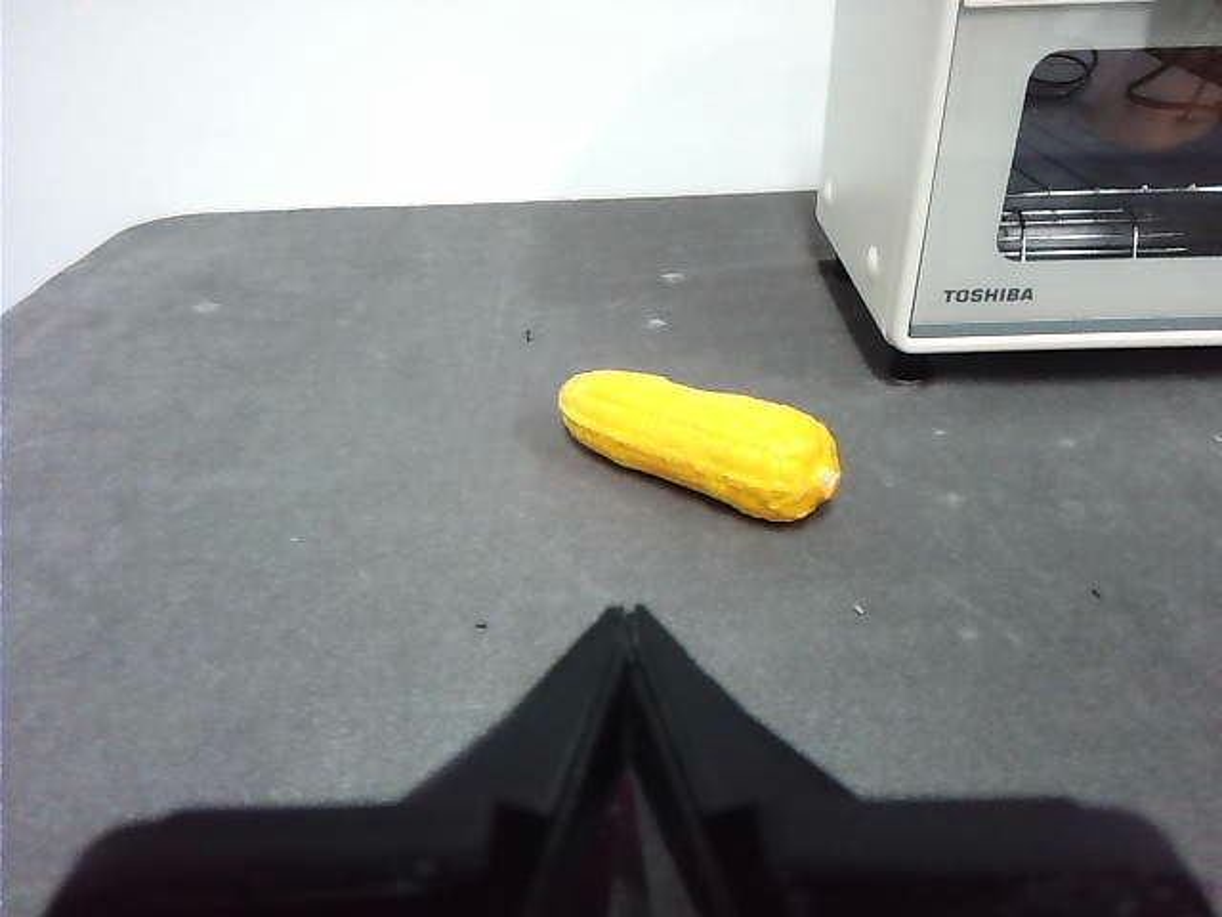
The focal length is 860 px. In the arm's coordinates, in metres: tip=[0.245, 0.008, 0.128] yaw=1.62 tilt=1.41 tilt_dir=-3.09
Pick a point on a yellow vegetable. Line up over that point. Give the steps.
Yellow vegetable: at (699, 442)
Where the gripper would land: below the image
Offset right in the image ≈ 0.027 m
Offset up in the image ≈ 0.209 m
Image right, in the arm's axes = (cos(yaw), sin(yaw)) = (cos(1.62), sin(1.62)) = (-0.049, 0.999)
Image up, in the arm's axes = (-sin(yaw), cos(yaw)) = (-0.999, -0.049)
Move = offset right × image right + offset up × image up = 0.027 × (-0.049, 0.999) + 0.209 × (-0.999, -0.049) = (-0.210, 0.017) m
Goal = tip + move = (0.245, 0.008) + (-0.210, 0.017) = (0.035, 0.025) m
Length of the move = √((-0.210)² + 0.017²) = 0.211 m
Lined up before the move (within 0.02 m)? 0.211 ≥ 0.02, so no
